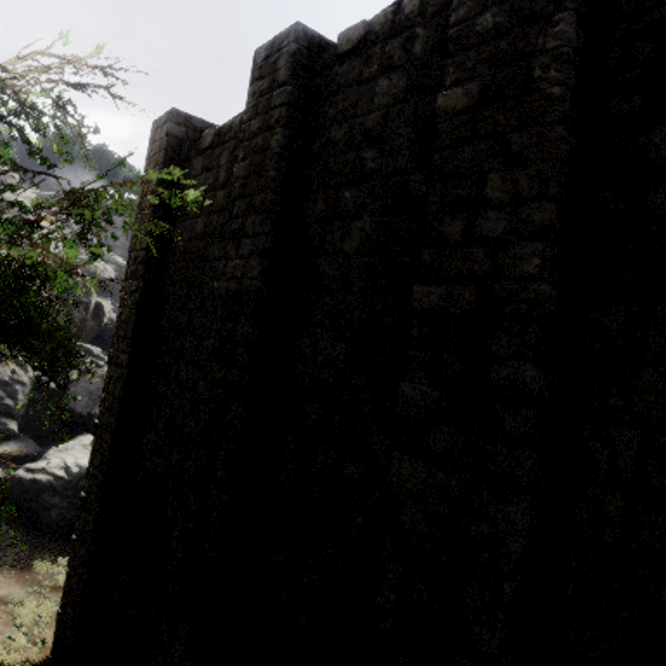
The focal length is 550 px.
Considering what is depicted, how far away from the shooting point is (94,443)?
12315 millimetres

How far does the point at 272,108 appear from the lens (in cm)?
830

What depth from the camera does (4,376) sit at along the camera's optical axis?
21175mm

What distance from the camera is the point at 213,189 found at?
10468 millimetres

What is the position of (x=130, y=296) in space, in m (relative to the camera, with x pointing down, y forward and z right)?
(-0.86, 12.08, -4.68)

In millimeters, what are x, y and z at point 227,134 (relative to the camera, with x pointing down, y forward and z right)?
(-3885, 10391, -2119)

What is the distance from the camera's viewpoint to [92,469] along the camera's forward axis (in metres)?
12.1

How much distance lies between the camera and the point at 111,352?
40.8ft

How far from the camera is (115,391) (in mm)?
11842

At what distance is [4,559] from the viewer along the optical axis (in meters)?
15.2

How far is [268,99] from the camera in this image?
8447 mm
